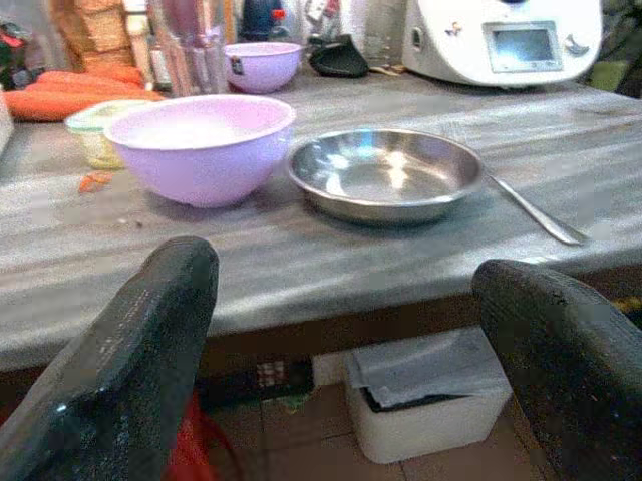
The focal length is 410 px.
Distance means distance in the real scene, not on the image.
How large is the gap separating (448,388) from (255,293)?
609mm

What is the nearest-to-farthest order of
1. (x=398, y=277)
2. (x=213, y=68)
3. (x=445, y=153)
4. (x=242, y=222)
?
(x=398, y=277) < (x=242, y=222) < (x=445, y=153) < (x=213, y=68)

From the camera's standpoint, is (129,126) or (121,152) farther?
(129,126)

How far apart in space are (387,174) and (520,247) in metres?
0.122

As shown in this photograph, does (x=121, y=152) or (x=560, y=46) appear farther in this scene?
(x=560, y=46)

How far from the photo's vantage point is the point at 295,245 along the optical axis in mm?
270

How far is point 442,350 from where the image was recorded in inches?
30.43

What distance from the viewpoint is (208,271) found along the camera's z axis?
0.092 metres

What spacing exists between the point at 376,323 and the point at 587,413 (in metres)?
0.176

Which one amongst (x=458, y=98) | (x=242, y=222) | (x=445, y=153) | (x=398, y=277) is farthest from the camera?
(x=458, y=98)

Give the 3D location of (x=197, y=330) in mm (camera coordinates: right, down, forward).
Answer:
(-27, 19, 85)

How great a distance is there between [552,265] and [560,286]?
0.658 ft

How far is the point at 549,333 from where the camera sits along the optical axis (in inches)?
2.89

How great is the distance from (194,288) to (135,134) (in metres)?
0.275

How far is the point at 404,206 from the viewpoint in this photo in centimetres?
25.6

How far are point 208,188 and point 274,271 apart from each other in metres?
0.075

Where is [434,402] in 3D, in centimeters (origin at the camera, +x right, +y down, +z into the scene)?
(19.8, 29.8, 73.7)

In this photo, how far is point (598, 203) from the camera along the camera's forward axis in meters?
0.314

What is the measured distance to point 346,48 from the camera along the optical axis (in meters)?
0.712

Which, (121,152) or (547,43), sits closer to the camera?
(121,152)

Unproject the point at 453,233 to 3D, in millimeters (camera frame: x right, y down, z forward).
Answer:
(88, -3, 278)

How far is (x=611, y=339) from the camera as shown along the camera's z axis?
0.063 meters

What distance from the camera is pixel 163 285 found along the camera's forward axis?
0.239ft
